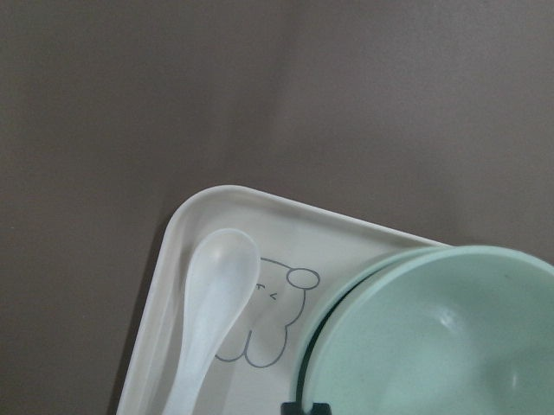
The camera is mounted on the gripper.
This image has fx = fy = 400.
Pixel (338, 37) is at a depth of 22.1 centimetres.
From the look of it, pixel (70, 185) is 21.3 centimetres from the camera.
The real-world distance between pixel (164, 189) and pixel (70, 246) is approximately 5.8 centimetres.
From the viewpoint of this photo, pixel (35, 362) is 21.9 centimetres away.
